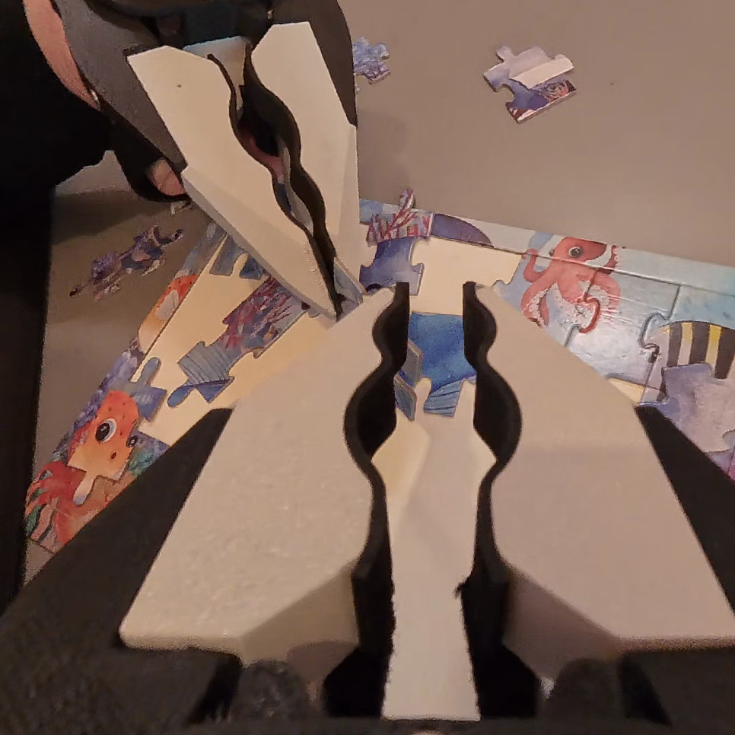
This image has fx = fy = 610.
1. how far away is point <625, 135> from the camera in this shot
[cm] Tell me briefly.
That's 27.5 centimeters.
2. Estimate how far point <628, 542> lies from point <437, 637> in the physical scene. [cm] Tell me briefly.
~15.9 centimeters
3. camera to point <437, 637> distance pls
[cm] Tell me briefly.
21.3 centimeters or so.
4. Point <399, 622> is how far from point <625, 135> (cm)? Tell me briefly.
Approximately 23.6 centimeters.
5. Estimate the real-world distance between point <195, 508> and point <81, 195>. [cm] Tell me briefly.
About 39.9 centimeters apart.
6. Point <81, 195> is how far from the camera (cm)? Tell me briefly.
About 42.2 centimeters from the camera.
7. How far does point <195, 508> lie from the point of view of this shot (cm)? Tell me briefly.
Estimated at 8.1 centimeters.
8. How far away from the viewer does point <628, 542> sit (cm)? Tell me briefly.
It's roughly 7.1 centimeters from the lens.
